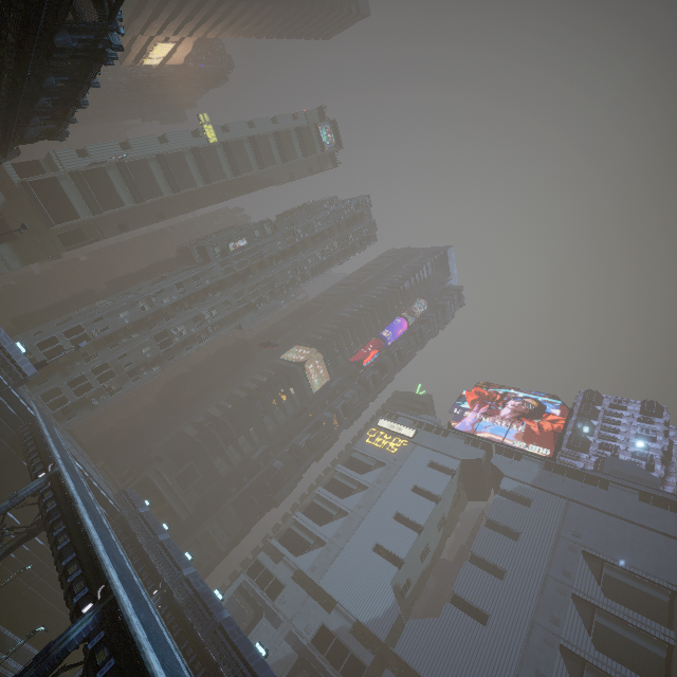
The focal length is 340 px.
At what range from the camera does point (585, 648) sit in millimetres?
36906

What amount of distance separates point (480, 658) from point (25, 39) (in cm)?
6175

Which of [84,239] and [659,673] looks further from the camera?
[84,239]

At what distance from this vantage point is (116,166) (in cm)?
4791

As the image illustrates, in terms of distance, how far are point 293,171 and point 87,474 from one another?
6508 cm

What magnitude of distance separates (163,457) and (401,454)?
43857mm

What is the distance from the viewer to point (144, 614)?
14.4m

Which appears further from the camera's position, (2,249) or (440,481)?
(440,481)

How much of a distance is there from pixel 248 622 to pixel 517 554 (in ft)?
129

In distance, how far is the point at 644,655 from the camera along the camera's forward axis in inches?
1406

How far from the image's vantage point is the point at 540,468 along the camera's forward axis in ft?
186

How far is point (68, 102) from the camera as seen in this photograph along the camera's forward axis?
19.5 metres

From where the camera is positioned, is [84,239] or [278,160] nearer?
[84,239]

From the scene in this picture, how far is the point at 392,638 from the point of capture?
145 feet

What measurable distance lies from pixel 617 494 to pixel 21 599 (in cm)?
7343

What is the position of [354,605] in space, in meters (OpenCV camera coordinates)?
(2.26, 36.86, 46.72)

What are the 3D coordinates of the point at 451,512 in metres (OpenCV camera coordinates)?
(20.52, 31.70, 61.66)

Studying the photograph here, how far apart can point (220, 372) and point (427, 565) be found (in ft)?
177

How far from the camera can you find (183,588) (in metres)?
28.4

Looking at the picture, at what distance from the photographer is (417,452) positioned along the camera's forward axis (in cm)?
6662

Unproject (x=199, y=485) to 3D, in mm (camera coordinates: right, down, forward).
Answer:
(-24990, 26320, 60812)

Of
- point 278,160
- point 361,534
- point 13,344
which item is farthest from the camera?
point 278,160

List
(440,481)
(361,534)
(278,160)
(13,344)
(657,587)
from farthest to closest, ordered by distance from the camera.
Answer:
1. (278,160)
2. (440,481)
3. (361,534)
4. (657,587)
5. (13,344)
